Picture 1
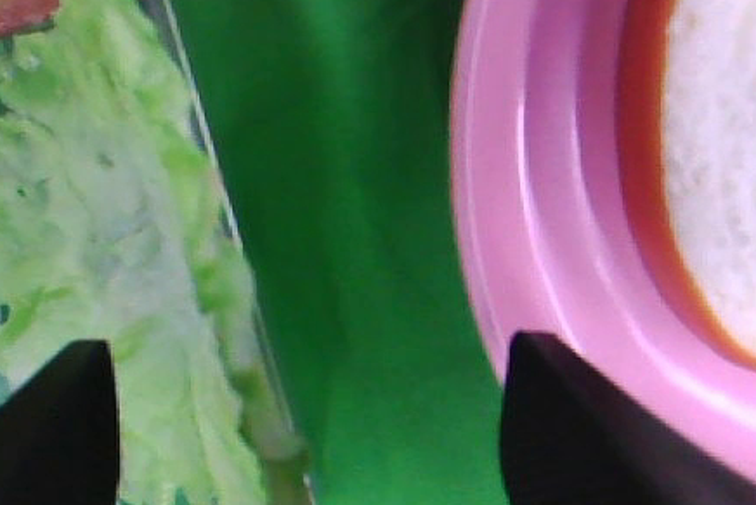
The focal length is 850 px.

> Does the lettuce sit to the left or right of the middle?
Left
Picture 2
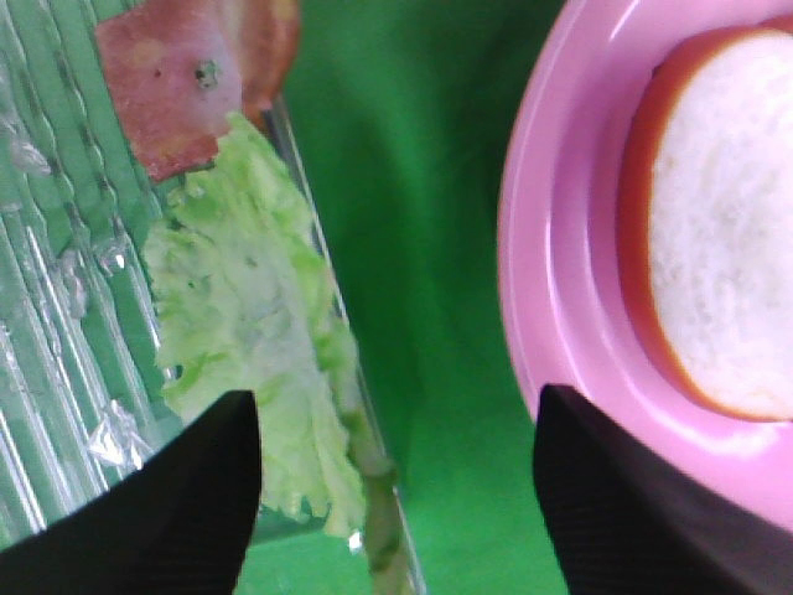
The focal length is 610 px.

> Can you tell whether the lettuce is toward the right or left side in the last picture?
Left
